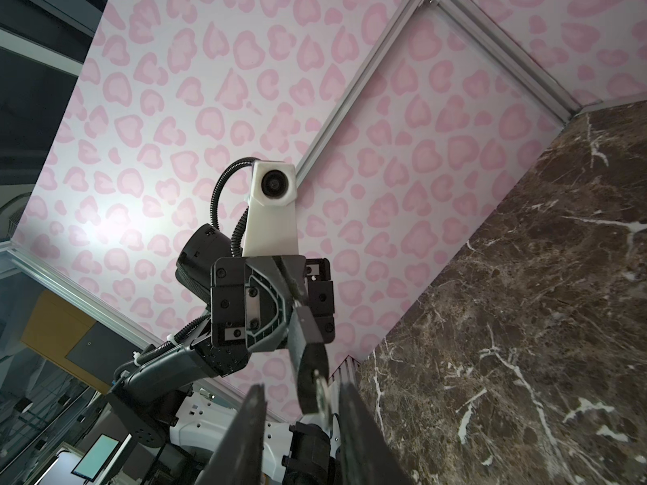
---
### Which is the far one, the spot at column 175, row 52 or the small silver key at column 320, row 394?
spot at column 175, row 52

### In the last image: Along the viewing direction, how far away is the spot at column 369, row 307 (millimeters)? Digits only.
748

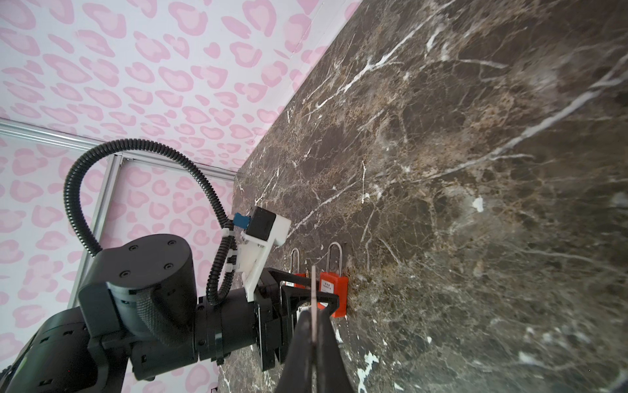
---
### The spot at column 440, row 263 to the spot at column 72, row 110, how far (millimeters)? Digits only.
933

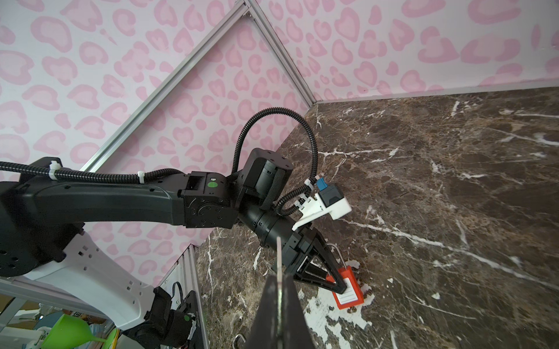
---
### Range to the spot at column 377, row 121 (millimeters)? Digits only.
494

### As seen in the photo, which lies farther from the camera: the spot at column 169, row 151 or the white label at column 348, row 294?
spot at column 169, row 151

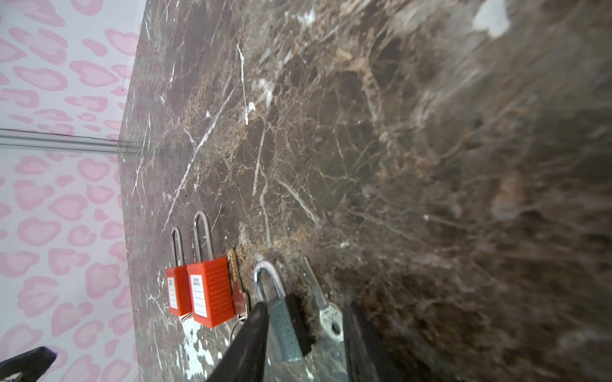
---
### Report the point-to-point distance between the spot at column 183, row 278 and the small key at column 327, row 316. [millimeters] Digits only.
181

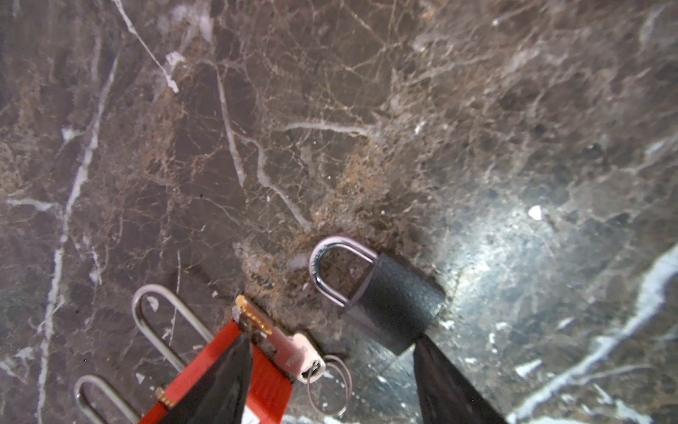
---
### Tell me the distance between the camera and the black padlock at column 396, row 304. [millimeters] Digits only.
89

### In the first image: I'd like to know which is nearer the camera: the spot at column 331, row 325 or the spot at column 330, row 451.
spot at column 331, row 325

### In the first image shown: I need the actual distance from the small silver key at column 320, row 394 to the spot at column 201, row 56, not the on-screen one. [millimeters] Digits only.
721

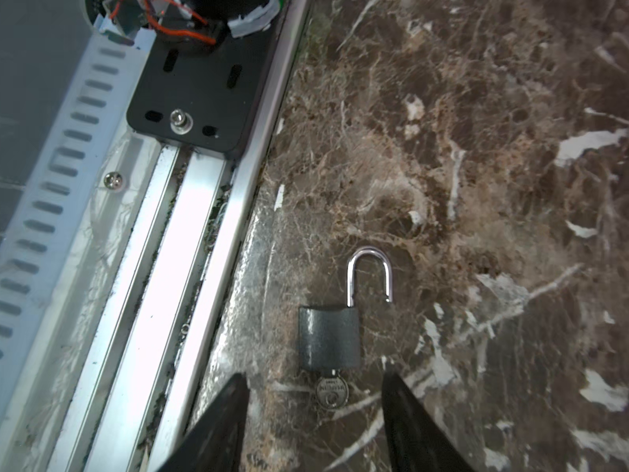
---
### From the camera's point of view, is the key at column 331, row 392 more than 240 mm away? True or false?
false

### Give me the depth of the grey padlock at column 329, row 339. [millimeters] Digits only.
132

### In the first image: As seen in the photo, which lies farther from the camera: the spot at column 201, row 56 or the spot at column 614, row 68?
spot at column 201, row 56

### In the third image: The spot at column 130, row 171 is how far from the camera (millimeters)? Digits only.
621

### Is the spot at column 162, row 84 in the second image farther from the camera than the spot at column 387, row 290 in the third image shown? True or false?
true

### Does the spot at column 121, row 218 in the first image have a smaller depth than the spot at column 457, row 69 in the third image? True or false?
false

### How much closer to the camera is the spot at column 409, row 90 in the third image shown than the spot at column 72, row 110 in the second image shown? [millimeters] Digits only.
115

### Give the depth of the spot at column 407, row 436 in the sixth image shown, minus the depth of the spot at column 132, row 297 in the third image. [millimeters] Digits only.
-302

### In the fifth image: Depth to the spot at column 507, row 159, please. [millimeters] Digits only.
84

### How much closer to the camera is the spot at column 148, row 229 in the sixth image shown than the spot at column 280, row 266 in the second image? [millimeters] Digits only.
307

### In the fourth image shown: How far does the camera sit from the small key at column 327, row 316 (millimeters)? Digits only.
107

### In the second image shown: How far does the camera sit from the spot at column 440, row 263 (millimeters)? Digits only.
199

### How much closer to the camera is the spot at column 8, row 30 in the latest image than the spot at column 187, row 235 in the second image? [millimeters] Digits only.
661

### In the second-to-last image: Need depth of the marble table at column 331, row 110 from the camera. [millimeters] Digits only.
92

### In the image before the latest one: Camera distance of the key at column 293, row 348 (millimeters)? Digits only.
114

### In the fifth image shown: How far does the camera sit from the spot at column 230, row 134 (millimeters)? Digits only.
102

